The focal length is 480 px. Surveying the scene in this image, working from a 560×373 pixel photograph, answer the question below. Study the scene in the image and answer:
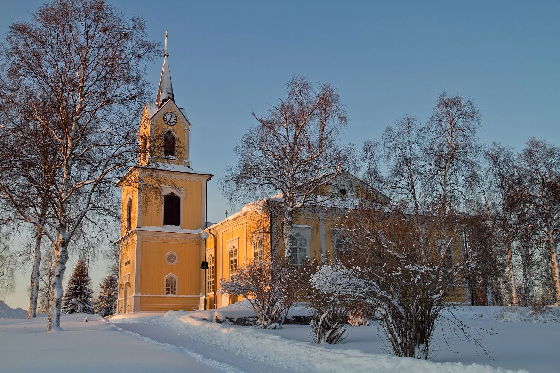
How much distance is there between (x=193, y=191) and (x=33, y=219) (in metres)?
16.8

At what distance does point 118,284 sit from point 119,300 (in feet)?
5.92

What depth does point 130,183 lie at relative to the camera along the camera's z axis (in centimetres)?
1592

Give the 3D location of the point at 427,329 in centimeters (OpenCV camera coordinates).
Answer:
(263, 256, 848)

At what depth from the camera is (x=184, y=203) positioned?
31.1m

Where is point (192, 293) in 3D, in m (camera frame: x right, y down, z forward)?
(-5.50, 6.73, 29.83)

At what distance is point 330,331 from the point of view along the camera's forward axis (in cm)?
1116

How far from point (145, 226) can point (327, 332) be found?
20517 millimetres

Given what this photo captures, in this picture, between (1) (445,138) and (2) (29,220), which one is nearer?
(2) (29,220)

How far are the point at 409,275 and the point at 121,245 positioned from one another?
91.5 feet

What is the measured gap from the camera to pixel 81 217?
14.9m

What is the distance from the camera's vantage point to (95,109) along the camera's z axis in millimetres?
15281

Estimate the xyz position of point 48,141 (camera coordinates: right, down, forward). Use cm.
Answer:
(-741, -145, 1523)

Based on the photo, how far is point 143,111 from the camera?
16531mm

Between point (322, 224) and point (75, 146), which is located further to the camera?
point (322, 224)

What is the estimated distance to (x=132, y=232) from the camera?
29.3 meters

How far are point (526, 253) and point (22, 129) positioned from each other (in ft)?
71.4

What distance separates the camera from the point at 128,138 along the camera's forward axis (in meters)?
15.4

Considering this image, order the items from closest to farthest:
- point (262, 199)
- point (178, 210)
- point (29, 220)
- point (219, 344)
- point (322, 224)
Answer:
point (219, 344) → point (29, 220) → point (262, 199) → point (322, 224) → point (178, 210)

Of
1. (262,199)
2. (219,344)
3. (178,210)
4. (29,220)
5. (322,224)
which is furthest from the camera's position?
(178,210)

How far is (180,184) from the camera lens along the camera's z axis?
31.2m

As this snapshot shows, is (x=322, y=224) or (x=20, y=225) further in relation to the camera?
(x=322, y=224)

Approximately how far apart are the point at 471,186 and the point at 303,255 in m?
8.62
